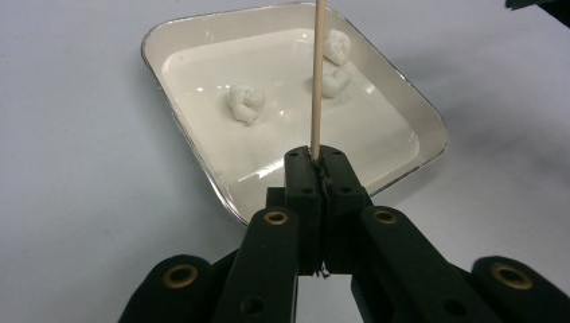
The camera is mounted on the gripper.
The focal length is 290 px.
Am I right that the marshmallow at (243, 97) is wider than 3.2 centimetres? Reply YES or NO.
NO
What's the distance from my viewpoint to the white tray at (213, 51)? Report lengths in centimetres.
19.5 centimetres
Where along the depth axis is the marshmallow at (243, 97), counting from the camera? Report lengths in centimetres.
16.4 centimetres
